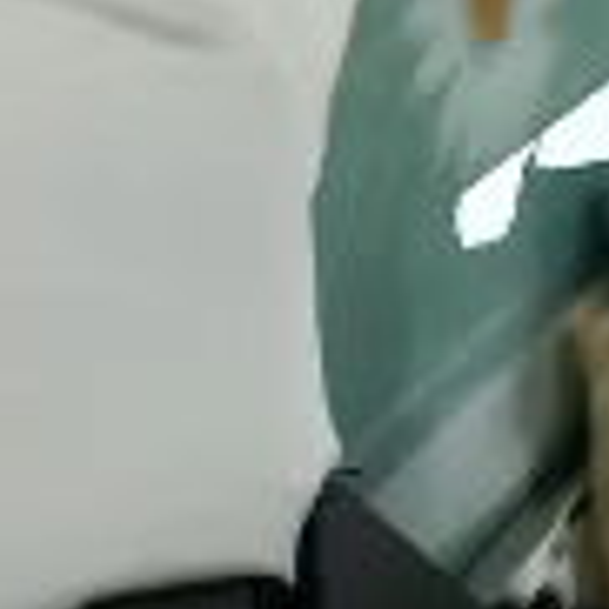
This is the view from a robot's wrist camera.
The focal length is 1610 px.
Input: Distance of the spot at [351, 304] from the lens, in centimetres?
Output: Depth: 53.3 centimetres.
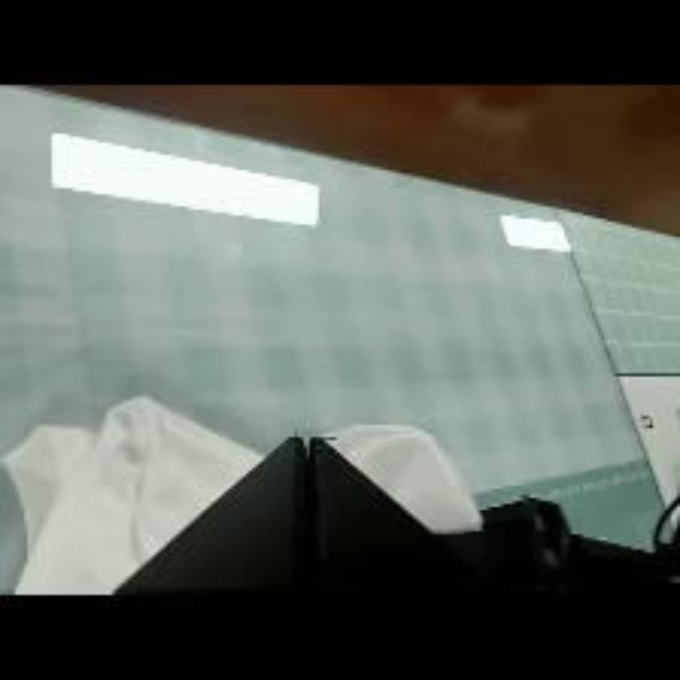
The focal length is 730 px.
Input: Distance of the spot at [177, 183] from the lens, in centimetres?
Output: Depth: 61.1 centimetres.
